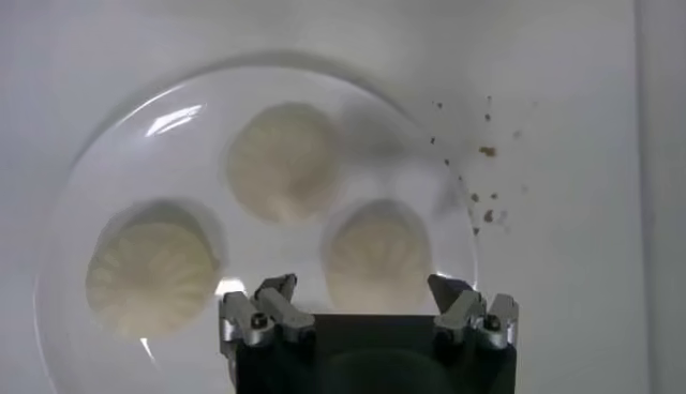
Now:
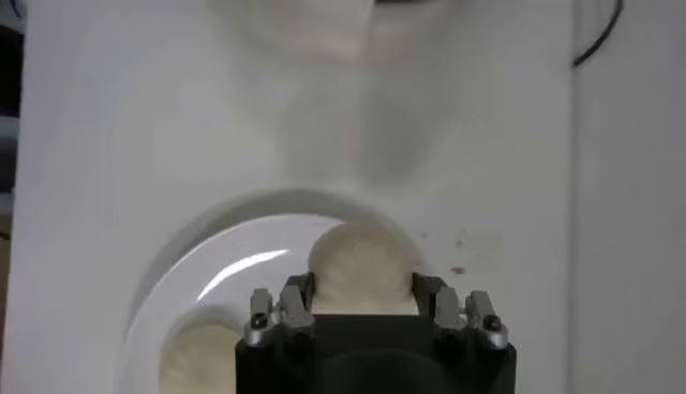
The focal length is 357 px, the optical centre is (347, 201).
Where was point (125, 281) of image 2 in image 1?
[54, 176]
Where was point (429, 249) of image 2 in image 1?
[448, 124]
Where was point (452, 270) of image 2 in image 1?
[481, 150]
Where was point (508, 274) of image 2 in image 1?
[557, 154]
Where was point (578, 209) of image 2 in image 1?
[648, 65]
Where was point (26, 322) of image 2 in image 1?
out of view
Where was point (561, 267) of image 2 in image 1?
[628, 143]
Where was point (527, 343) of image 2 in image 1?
[588, 244]
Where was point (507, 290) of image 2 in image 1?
[557, 175]
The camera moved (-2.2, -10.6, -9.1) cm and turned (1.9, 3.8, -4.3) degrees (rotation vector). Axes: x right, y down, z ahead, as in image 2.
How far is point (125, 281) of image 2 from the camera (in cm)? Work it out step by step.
Match in image 1: (54, 176)
Lens distortion: small
Without the rotation = (54, 176) rotated by (-1.9, -3.8, 4.3) degrees = (15, 163)
Shift in y = 163 - 281 = -118 px
Pixels from centre = 163 - 201 = -38 px
Depth = (focal length * move down - pixels from centre * move ahead) / shift = (357 * (-10.6) - (-38) * (-9.1)) / (-118) = (-3784.2 - 345.8) / (-118) = -4130 / (-118) = 35.0 cm
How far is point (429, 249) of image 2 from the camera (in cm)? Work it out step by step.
Match in image 1: (448, 124)
Lens distortion: small
Without the rotation = (448, 124) rotated by (-1.9, -3.8, 4.3) degrees = (427, 144)
Shift in y = 144 - 249 = -105 px
Pixels from centre = 144 - 201 = -57 px
Depth = (focal length * move down - pixels from centre * move ahead) / shift = (357 * (-10.6) - (-57) * (-9.1)) / (-105) = (-3784.2 - 518.7) / (-105) = -4302.9 / (-105) = 41.0 cm
